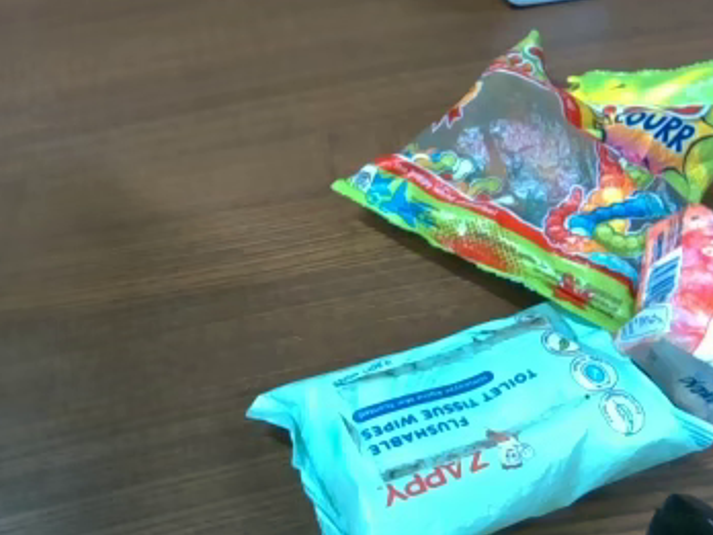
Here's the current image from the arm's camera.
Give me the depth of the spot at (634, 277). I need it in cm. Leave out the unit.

26

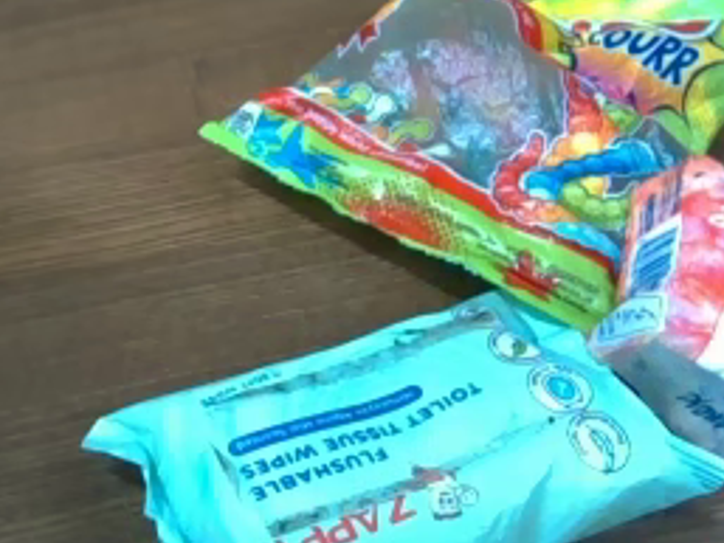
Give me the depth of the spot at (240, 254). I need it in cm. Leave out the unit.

30

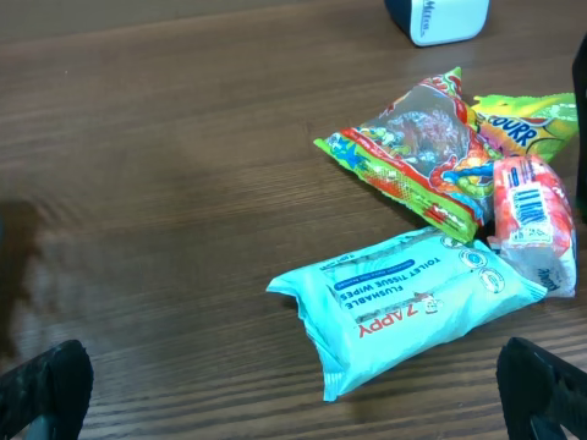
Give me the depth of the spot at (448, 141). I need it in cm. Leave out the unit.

28

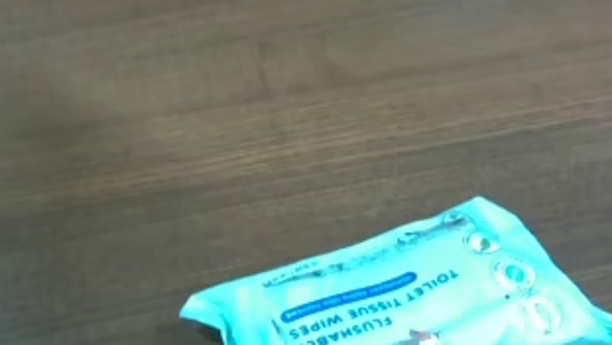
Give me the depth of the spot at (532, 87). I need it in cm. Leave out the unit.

34

